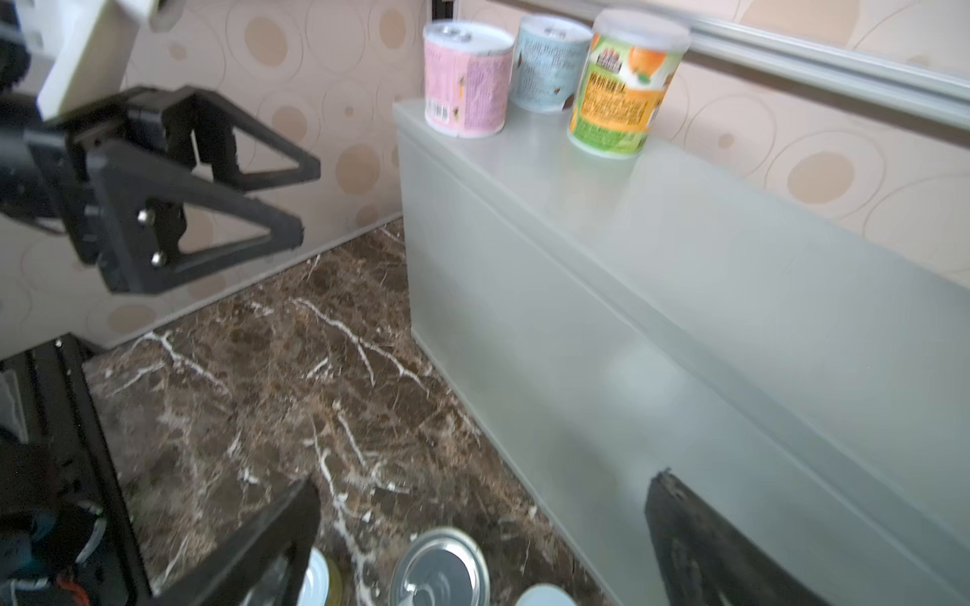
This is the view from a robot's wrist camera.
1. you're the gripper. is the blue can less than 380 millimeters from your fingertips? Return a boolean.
true
